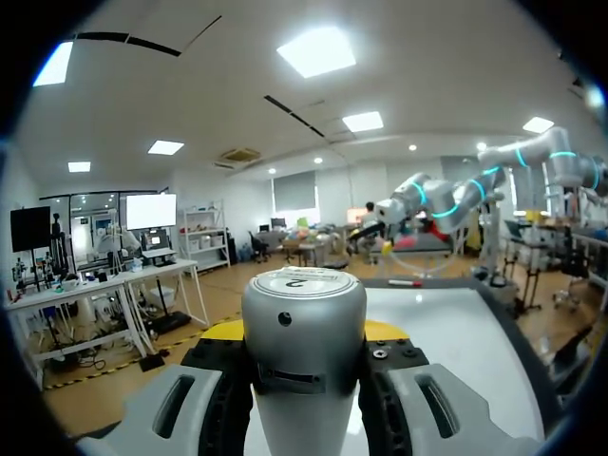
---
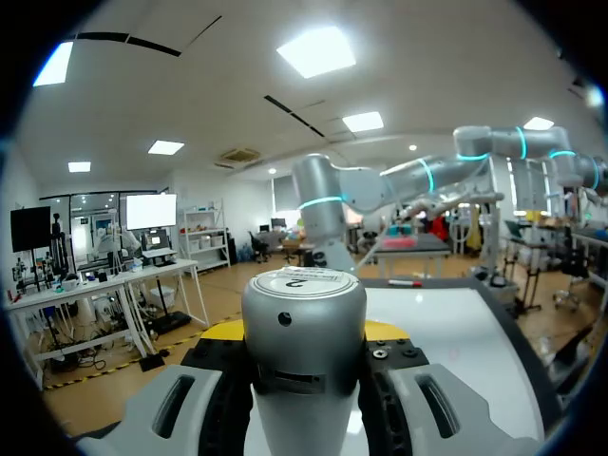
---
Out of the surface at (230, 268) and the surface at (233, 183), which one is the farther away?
surface at (233, 183)
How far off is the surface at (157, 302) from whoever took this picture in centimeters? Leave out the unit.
209
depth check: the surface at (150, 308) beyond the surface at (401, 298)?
Yep
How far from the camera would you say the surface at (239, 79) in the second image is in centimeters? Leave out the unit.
163
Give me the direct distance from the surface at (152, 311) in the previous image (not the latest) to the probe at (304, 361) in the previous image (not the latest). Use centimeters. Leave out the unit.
288
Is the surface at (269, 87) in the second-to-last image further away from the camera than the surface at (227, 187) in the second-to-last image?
Nope
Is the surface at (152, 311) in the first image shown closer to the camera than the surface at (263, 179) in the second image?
Yep
